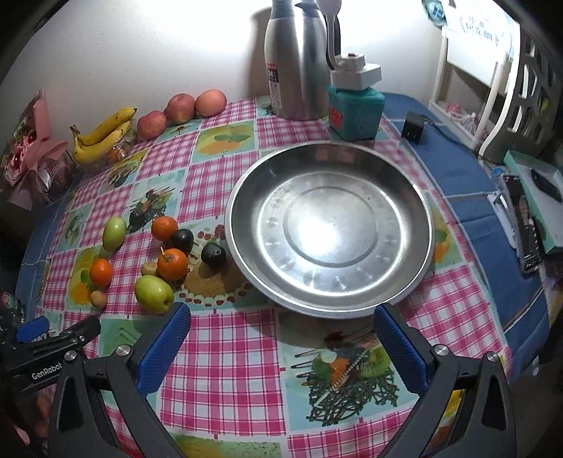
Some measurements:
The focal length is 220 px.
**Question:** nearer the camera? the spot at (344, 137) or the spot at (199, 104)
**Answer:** The spot at (344, 137) is closest.

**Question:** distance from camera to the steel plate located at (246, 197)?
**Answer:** Depth: 252 millimeters.

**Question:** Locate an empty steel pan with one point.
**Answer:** (329, 227)

